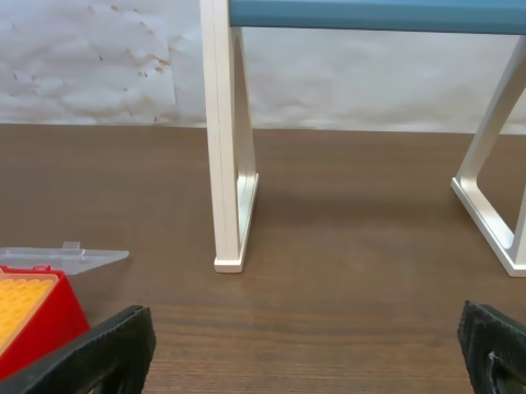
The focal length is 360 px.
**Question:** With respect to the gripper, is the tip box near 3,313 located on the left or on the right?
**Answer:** Left

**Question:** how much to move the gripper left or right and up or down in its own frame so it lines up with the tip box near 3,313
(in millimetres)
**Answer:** Left: 204 millimetres, then down: 106 millimetres

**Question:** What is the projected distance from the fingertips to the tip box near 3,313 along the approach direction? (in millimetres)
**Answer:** 95 millimetres

